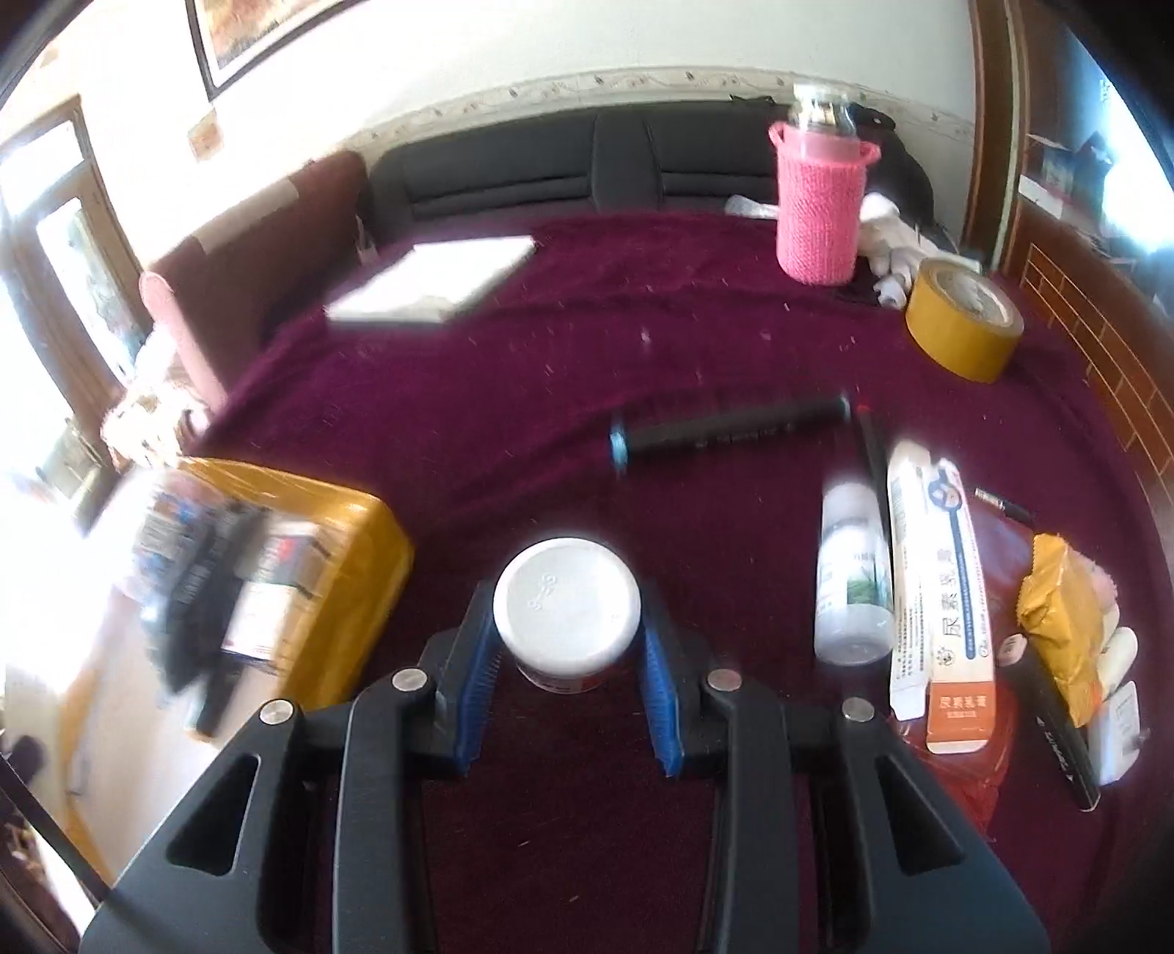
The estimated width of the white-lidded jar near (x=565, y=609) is 3.4cm.
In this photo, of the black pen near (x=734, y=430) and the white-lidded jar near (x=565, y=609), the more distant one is the black pen.
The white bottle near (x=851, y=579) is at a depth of 14.5cm.
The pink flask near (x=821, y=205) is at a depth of 27.2cm.
